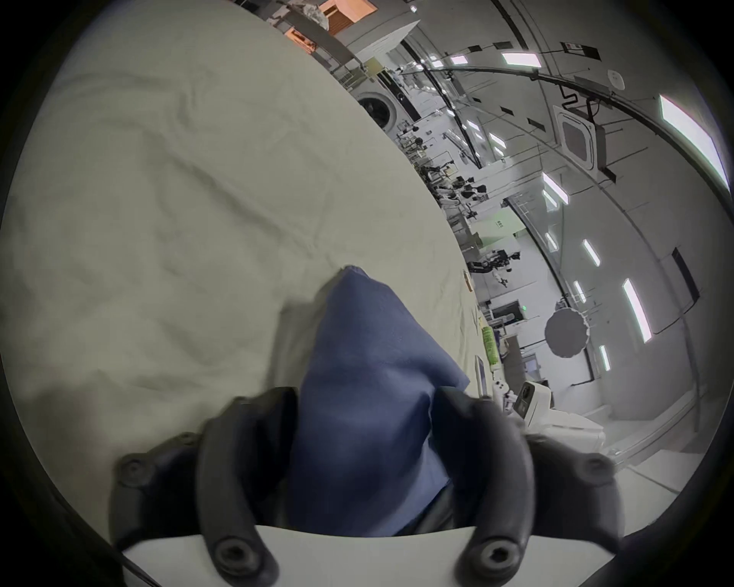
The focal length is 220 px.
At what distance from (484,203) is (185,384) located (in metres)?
8.359

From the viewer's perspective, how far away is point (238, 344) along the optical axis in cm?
8.6

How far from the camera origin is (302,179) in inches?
6.74

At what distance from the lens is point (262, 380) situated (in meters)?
0.090

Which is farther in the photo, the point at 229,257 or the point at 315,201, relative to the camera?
the point at 315,201

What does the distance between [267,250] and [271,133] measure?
0.440ft

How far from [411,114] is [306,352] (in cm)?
217.9

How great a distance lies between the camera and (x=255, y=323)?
0.097 metres

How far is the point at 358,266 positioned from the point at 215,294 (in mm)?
132

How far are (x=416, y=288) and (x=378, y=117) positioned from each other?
2.046m

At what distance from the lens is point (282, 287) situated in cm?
11.9

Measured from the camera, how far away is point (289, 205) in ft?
0.481

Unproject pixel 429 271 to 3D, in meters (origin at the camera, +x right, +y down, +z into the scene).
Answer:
(0.120, -0.043, 0.406)

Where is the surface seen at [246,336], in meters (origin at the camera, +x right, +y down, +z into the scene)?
(-0.057, 0.020, 0.091)

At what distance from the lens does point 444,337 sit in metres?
0.348

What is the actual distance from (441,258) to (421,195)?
1.055 ft

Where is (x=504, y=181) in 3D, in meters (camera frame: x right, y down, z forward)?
(4.634, -3.804, 5.755)

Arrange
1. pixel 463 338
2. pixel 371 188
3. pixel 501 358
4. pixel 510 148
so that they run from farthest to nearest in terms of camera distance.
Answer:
pixel 510 148 > pixel 501 358 > pixel 463 338 > pixel 371 188

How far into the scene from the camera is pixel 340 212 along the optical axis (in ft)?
0.672

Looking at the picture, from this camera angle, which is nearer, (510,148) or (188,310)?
(188,310)

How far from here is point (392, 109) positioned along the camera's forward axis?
4.754ft

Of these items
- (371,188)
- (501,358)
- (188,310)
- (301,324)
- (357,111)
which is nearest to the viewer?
(188,310)

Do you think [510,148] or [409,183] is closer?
[409,183]
